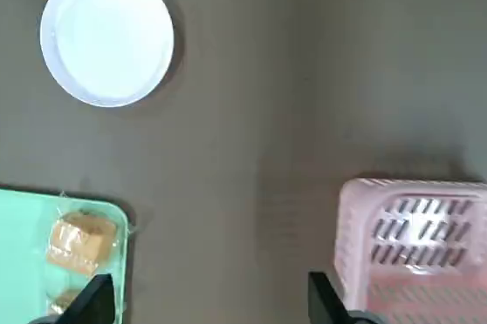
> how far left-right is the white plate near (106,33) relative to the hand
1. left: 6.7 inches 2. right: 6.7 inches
1
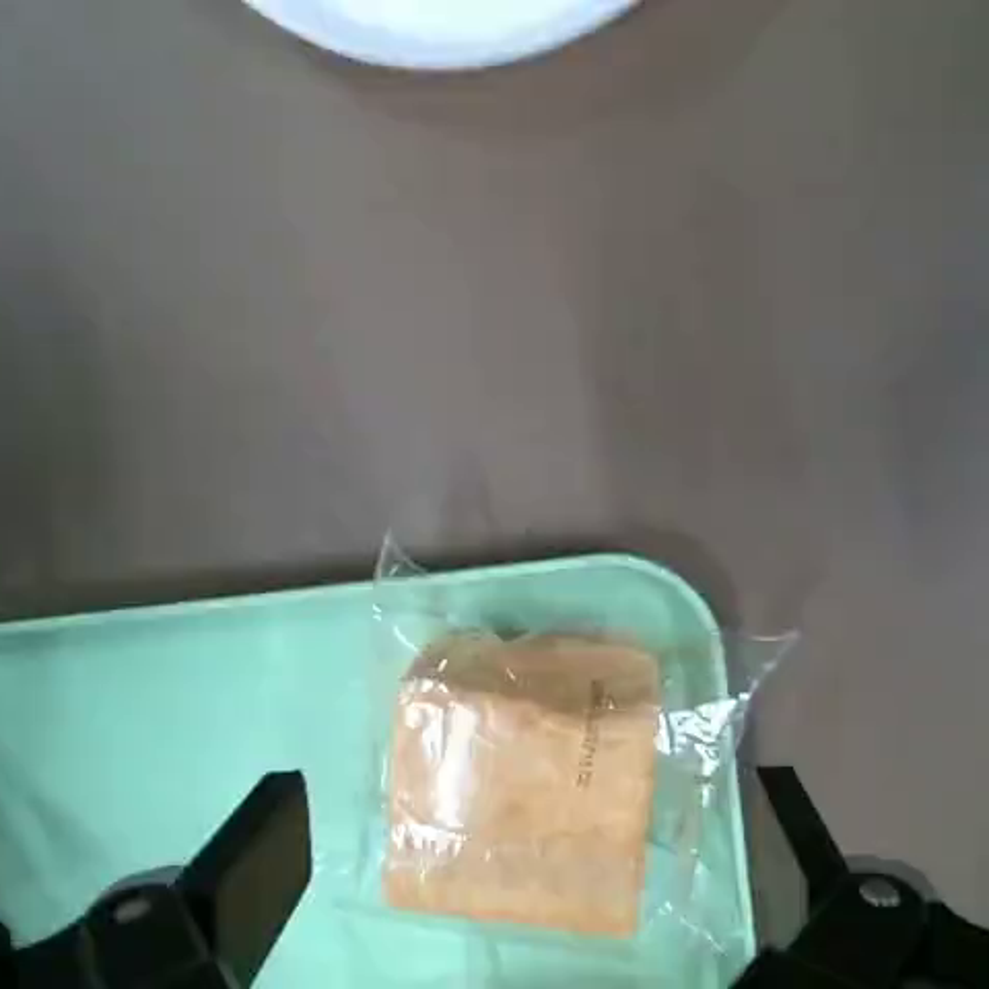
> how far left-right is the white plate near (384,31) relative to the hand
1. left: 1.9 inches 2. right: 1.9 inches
1
